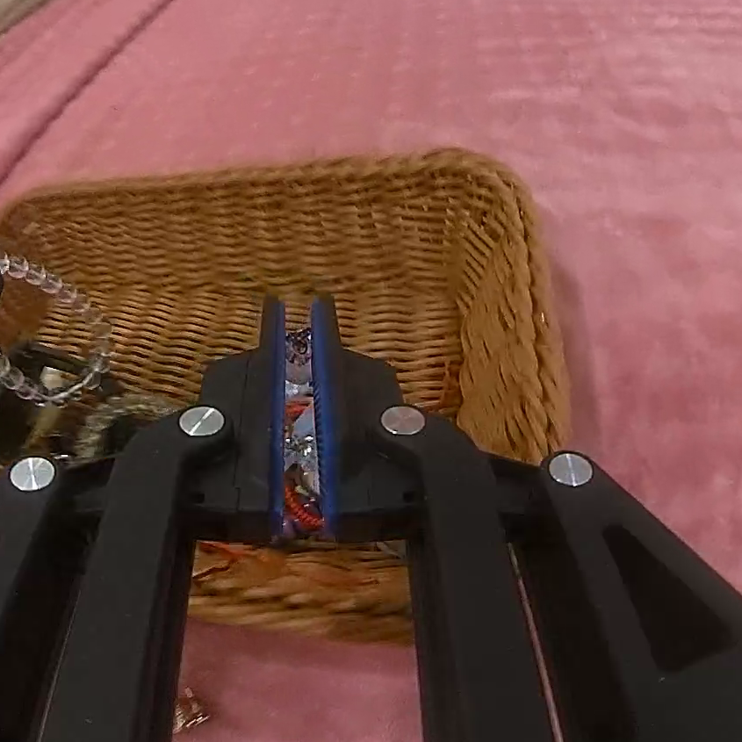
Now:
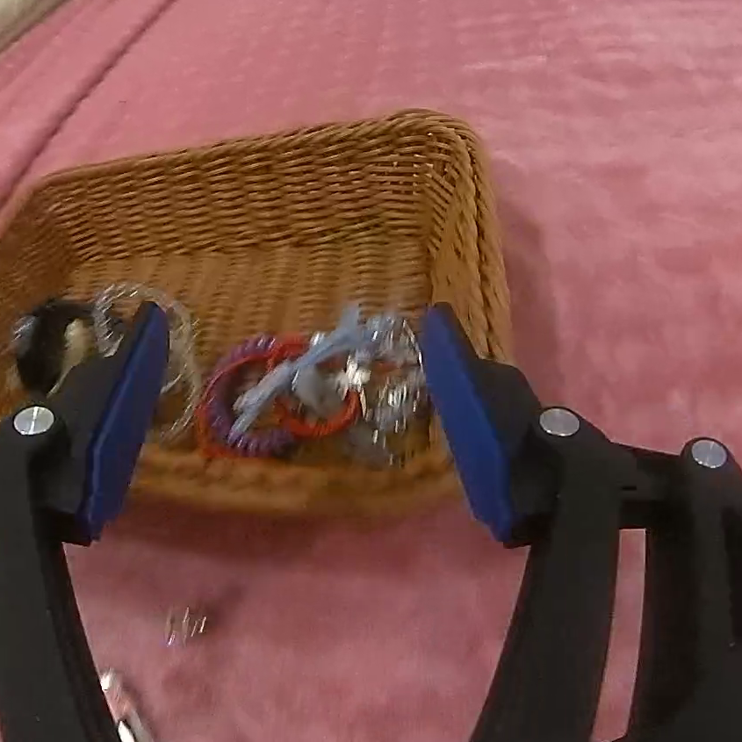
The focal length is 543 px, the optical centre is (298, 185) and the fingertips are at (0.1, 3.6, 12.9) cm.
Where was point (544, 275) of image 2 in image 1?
[582, 338]
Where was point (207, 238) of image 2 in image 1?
[203, 276]
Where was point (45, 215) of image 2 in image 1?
[23, 235]
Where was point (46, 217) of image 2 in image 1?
[25, 238]
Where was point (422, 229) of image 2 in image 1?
[450, 282]
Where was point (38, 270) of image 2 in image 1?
[12, 298]
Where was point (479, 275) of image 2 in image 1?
[535, 355]
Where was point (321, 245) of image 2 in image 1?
[334, 294]
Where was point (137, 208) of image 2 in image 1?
[125, 236]
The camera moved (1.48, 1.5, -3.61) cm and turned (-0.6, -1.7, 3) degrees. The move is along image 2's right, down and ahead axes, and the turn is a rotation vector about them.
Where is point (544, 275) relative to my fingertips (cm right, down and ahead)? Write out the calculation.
Match in image 1: (582, 338)
Lens distortion: too large to triangulate
Depth by eye ≈ 23.8 cm
Right of the camera ≈ 11.8 cm
Down from the camera ≈ 4.3 cm
From the fingertips = (right, down, depth) - fingertips = (11.8, 4.3, 23.8) - (0.1, 3.6, 12.9) = (11.7, 0.7, 10.9) cm
Would the fingertips close on that exact spot? no
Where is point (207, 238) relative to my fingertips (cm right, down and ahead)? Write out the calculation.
Match in image 1: (203, 276)
Lens distortion: small
Without the rotation = (203, 276) rotated by (0.6, 1.7, -3) degrees = (224, 274)
Shift in y = 274 - 238 = 36 px
Pixels from centre = 274 - 185 = 89 px
Depth = (focal length * move down - pixels from centre * move ahead) / shift = (543 * 1.5 - 89 * (-3.61)) / 36 = (814.5 - (-321.29)) / 36 = 1135.79 / 36 = 31.5 cm
Right of the camera = (x - centre x) * depth / focal length = (207 - 298) * 31.5 / 543 = -5.3 cm
Down from the camera = (y - centre y) * depth / focal length = (238 - 185) * 31.5 / 543 = 3.1 cm
From the fingertips = (right, down, depth) - fingertips = (-5.3, 3.1, 31.5) - (0.1, 3.6, 12.9) = (-5.4, -0.5, 18.6) cm
Would the fingertips close on that exact spot? no
